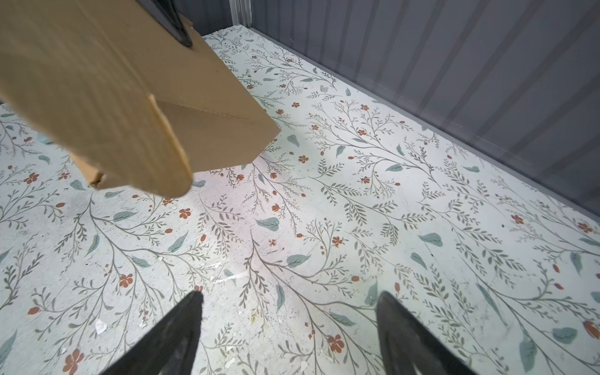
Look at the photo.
Along the camera's viewing axis, the box @ (97, 81) is 6.9 cm out.
Measured from the camera, pixel (267, 151) is 37.0 cm away.
Of pixel (456, 144) and pixel (332, 22), the one with the larger depth is pixel (332, 22).
